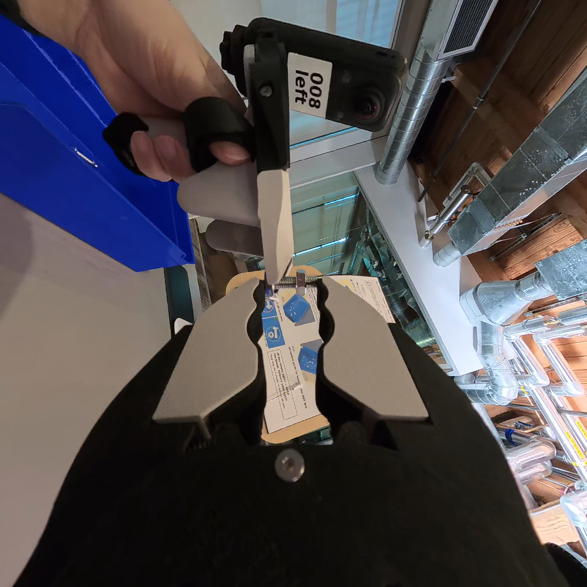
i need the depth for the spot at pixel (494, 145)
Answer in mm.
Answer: 2561 mm.
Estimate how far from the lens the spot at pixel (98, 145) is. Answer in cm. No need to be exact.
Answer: 40 cm.
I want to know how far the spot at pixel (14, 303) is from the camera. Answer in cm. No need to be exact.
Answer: 23 cm.
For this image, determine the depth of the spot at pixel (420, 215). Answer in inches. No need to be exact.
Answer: 127 in.
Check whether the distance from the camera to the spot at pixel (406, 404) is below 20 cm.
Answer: Yes.
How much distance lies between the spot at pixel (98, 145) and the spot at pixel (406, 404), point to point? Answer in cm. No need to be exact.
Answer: 56 cm.
